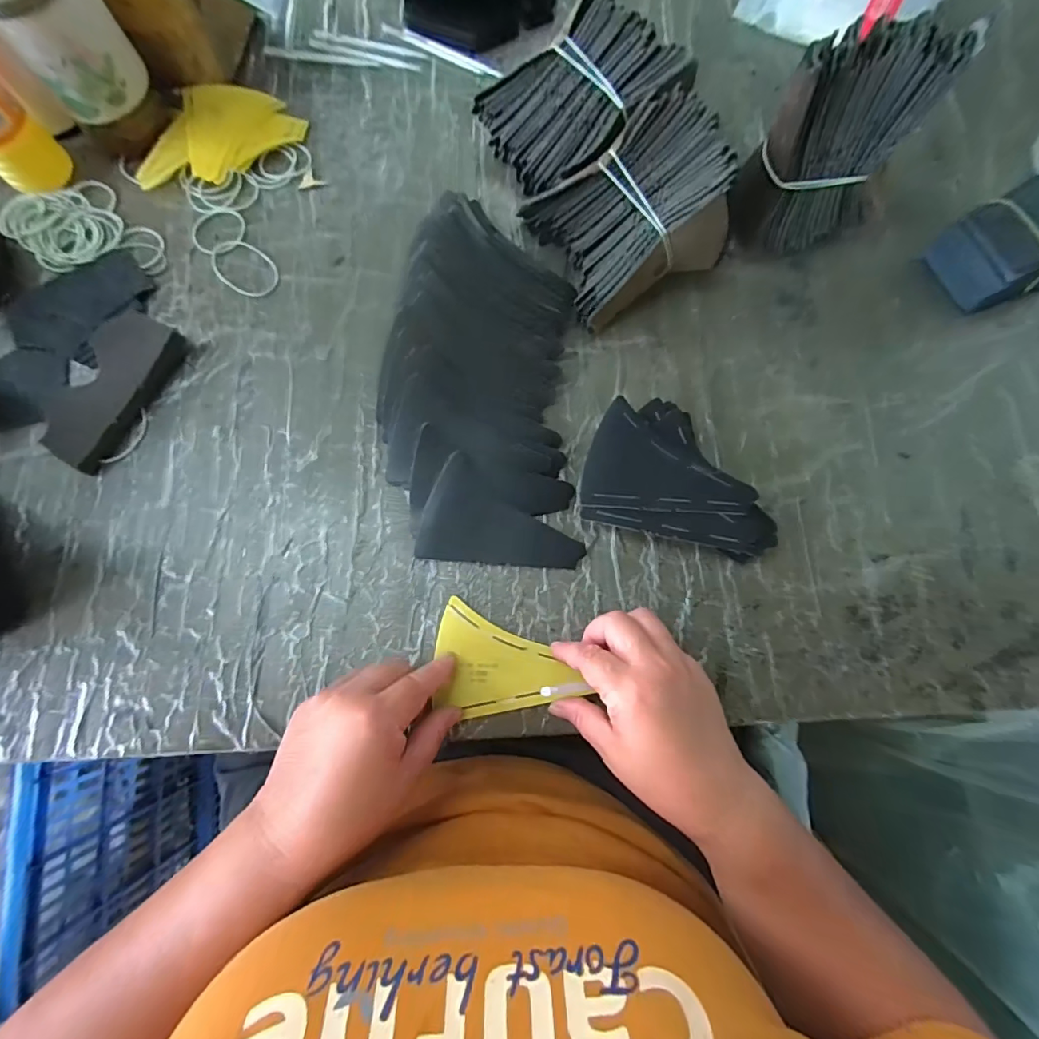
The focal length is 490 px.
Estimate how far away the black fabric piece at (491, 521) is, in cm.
36.9
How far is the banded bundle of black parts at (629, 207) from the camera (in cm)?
40.4
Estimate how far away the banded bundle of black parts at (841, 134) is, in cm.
37.6
